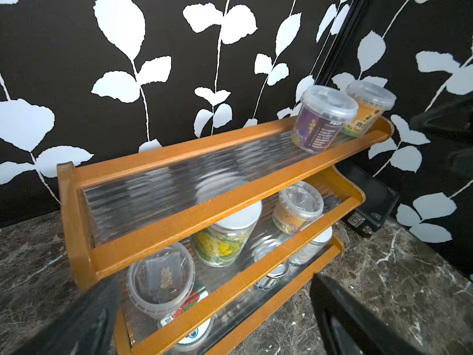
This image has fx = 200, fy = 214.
Along the hand's own axes, what displacement gets it to the pale round lid at x=330, y=102? [inches]
=> Right by 5.4 inches, up by 2.0 inches, forward by 7.4 inches
